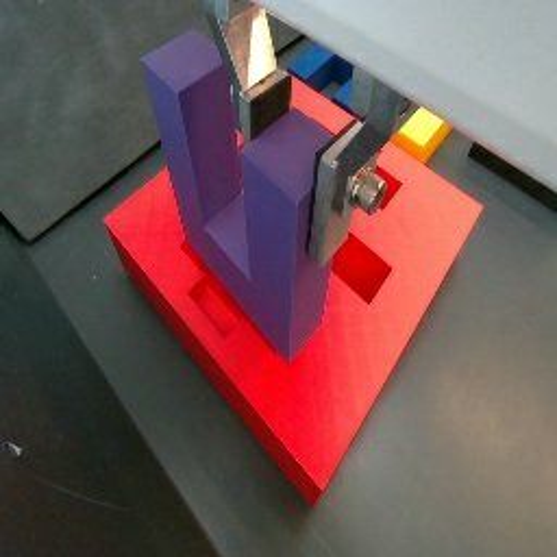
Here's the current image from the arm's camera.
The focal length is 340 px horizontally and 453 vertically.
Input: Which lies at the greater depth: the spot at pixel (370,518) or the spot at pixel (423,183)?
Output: The spot at pixel (423,183)
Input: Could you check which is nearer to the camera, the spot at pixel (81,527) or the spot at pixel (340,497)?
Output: The spot at pixel (81,527)
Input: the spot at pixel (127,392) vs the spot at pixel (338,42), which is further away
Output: The spot at pixel (127,392)
